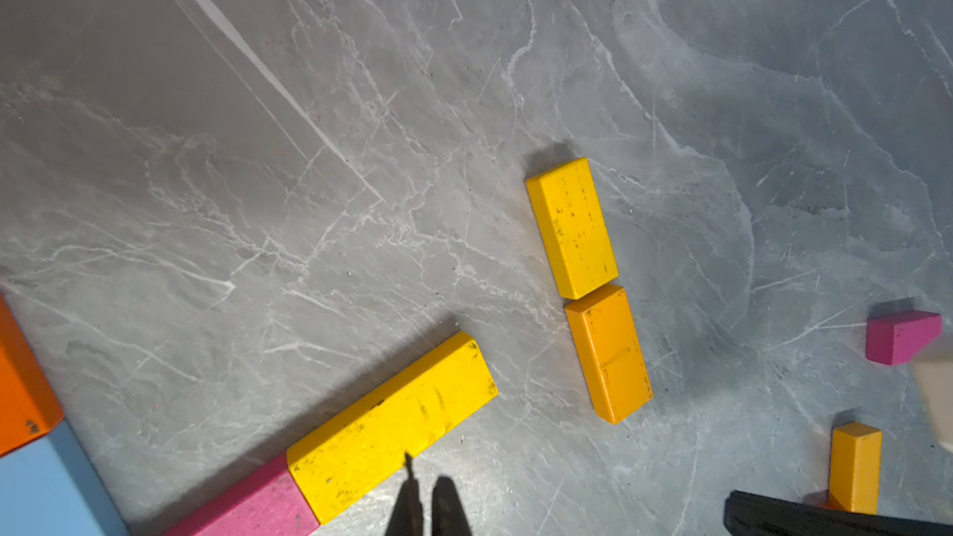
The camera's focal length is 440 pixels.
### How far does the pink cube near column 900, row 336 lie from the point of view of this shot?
31.6 cm

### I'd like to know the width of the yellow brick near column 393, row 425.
3.2 cm

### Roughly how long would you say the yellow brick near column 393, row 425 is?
9.1 cm

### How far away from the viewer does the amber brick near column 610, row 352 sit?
22.6 cm

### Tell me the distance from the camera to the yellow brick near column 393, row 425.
18.9 cm

